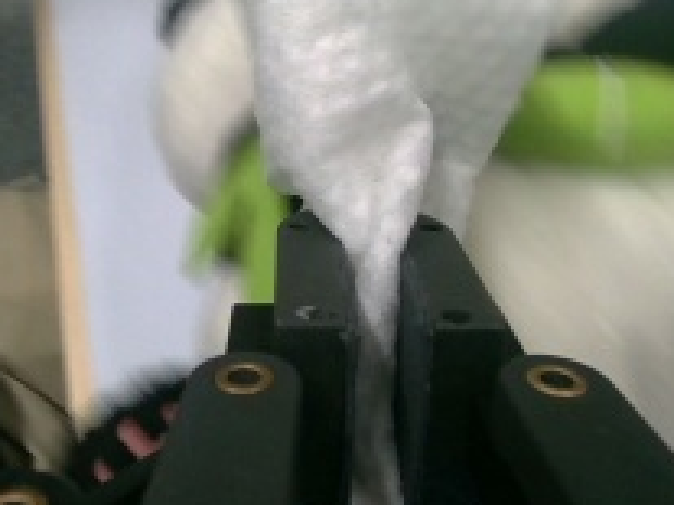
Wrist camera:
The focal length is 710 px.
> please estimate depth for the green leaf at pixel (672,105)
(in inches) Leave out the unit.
4.7
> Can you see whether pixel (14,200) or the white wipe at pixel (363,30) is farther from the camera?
pixel (14,200)
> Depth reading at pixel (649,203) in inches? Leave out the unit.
4.9
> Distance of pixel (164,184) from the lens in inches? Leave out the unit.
10.0
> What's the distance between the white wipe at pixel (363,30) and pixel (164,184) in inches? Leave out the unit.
6.8
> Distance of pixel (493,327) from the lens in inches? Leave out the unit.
2.9
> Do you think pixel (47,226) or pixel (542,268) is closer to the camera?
pixel (542,268)
